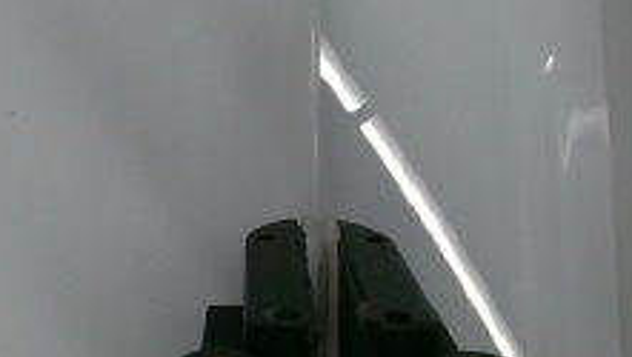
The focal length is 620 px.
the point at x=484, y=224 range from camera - 0.128 m
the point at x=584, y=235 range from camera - 0.134 m
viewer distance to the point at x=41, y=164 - 0.107 m
